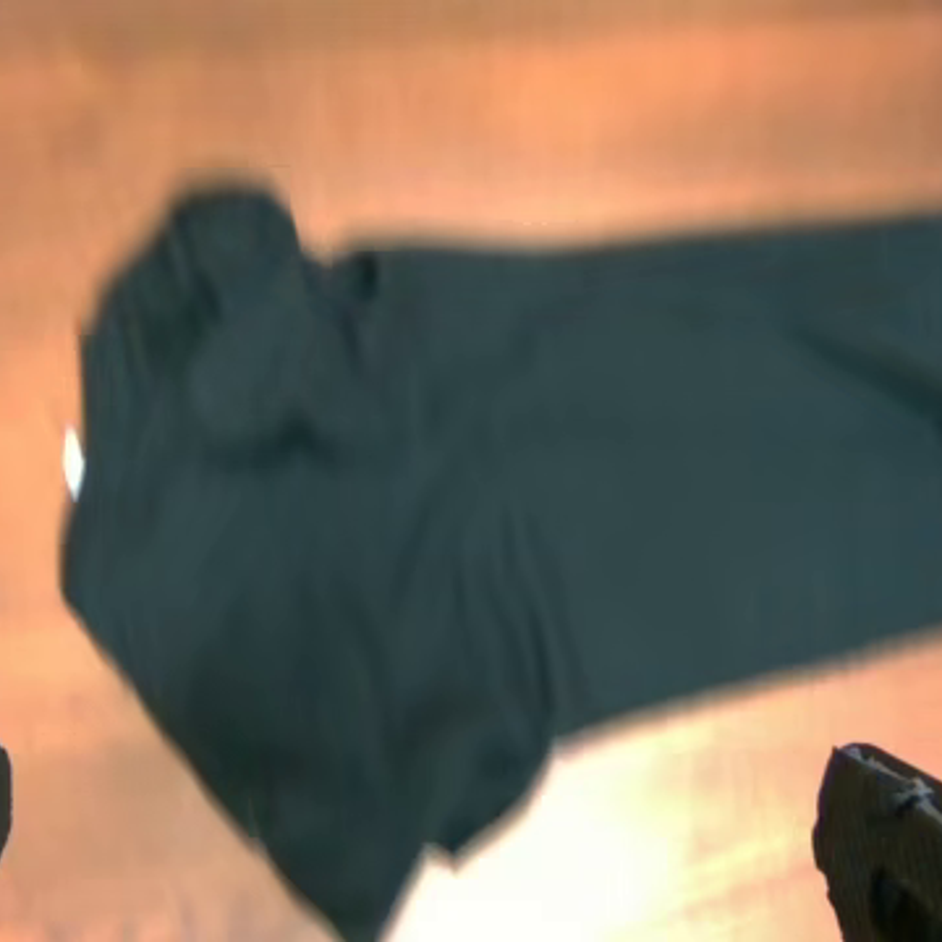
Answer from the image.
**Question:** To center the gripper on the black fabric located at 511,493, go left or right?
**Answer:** Right, judging by the image.

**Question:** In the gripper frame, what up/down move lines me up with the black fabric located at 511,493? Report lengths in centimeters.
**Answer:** It's 16.3 cm down.

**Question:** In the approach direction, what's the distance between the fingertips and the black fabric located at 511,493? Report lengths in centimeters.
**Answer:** 38.4 cm.

